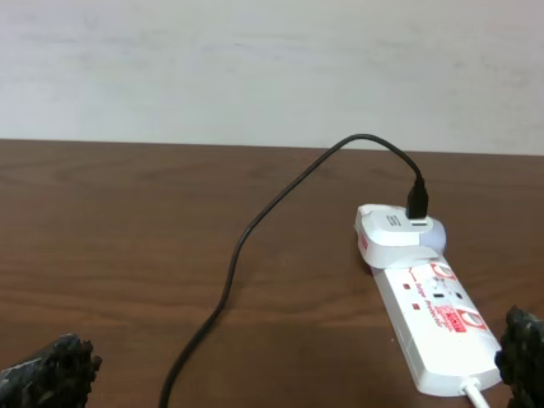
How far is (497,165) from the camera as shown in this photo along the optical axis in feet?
1.97

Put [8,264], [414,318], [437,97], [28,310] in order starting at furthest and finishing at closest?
[437,97], [8,264], [28,310], [414,318]

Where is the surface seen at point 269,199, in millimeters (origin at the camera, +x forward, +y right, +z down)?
(485, -3, -5)

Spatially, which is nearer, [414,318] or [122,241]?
[414,318]

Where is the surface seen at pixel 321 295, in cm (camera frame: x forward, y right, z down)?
(35.0, 4.2, 7.7)

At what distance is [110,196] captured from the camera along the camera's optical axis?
1.561 ft

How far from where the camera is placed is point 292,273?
0.37 m

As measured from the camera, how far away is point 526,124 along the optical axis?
616mm

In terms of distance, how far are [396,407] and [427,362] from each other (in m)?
0.04

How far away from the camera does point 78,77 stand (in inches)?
22.24

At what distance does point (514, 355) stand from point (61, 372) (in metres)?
0.09

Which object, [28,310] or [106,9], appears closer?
[28,310]

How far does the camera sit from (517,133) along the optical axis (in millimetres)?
623

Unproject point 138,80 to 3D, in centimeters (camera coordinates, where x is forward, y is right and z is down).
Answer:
(57.1, -18.3, -16.8)

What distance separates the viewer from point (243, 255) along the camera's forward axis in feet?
1.29

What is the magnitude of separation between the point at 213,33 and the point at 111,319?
0.39m

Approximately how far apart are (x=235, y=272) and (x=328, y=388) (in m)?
0.14

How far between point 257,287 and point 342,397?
0.12 m

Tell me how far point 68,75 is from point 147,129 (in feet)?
0.40

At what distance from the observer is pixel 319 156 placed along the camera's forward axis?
1.976 ft

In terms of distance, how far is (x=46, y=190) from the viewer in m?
0.48

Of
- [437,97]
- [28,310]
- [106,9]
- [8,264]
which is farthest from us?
[437,97]

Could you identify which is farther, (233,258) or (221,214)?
(221,214)
